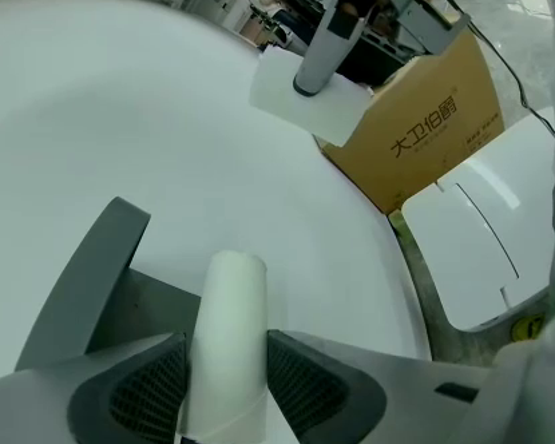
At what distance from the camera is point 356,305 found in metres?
0.388

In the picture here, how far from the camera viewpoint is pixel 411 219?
22.81 inches

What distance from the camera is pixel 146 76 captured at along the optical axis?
32.2 cm

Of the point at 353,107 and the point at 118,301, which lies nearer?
the point at 118,301

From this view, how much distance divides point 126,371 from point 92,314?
2.4 centimetres

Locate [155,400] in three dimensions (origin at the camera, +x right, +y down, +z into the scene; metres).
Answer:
(-0.040, 0.066, 0.049)

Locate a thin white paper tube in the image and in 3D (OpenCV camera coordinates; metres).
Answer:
(229, 336), at (-0.022, 0.057, 0.089)

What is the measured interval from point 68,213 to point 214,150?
0.832 feet

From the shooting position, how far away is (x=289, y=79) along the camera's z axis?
0.175 metres

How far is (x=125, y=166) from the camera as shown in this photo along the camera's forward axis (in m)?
0.185

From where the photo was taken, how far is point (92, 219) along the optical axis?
0.132m

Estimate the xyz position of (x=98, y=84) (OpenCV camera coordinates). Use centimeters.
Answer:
(-27.9, -24.2, 21.5)

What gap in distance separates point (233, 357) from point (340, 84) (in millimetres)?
231

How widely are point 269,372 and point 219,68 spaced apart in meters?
0.975

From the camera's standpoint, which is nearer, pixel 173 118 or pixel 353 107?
pixel 353 107

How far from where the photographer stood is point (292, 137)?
73.5 centimetres

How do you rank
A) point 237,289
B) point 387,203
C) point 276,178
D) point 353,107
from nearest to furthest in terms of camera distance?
point 237,289
point 353,107
point 276,178
point 387,203

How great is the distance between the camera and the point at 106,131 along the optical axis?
0.613 ft
